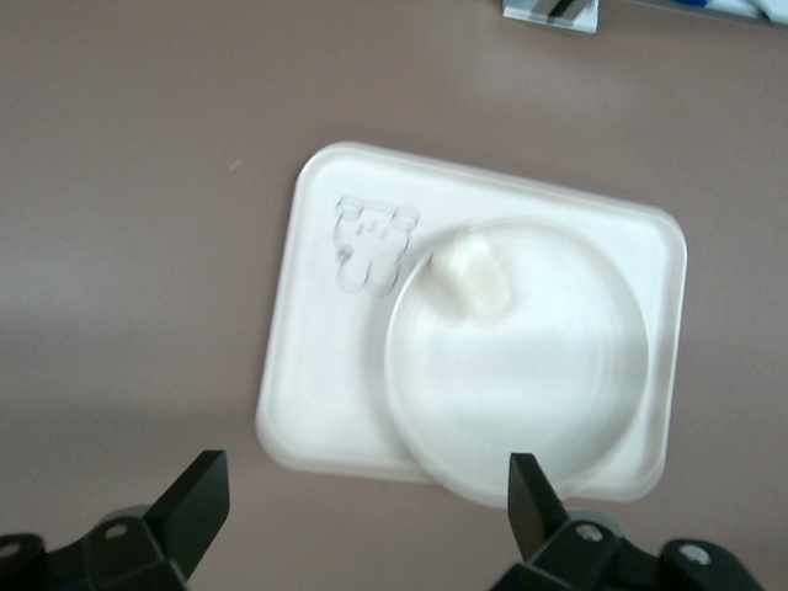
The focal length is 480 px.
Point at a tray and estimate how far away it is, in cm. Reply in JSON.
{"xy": [324, 369], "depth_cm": 33.2}
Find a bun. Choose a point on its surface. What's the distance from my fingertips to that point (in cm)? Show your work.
Where the fingertips would meet: at (367, 481), depth ≈ 16.4 cm
Bun: at (470, 275), depth ≈ 30.2 cm
Ahead = object depth − fingertip depth = 30.2 − 16.4 = 13.8 cm
Right of the fingertips ≈ 5.6 cm
Down from the fingertips ≈ -7.8 cm
Total distance = √(ahead² + right² + down²) = √(13.8² + 5.6² + (-7.8)²) = 16.8 cm
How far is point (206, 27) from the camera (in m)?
0.331
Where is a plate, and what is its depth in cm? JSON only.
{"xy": [531, 383], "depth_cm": 35.9}
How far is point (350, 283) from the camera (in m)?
0.338
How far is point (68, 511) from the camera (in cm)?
30.3
